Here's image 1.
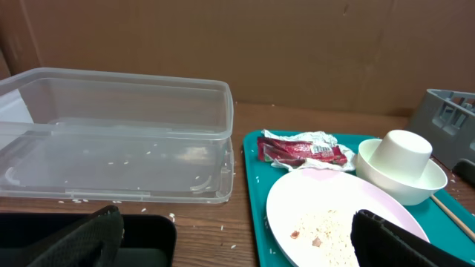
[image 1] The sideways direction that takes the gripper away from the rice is left.
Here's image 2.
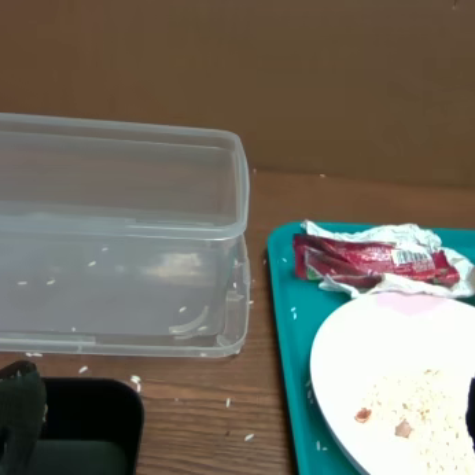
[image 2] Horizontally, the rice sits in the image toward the right.
